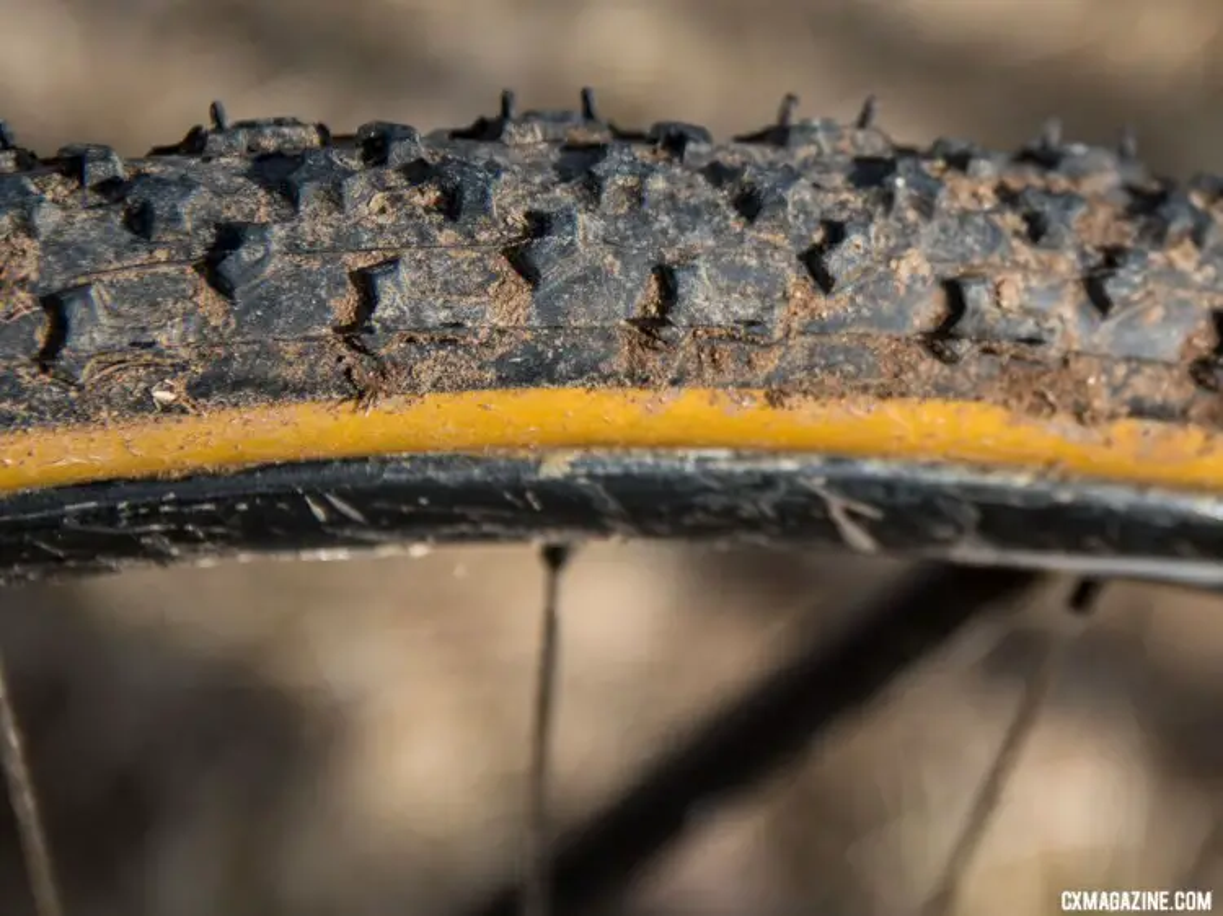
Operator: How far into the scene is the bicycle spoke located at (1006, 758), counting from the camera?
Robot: 8.5 in
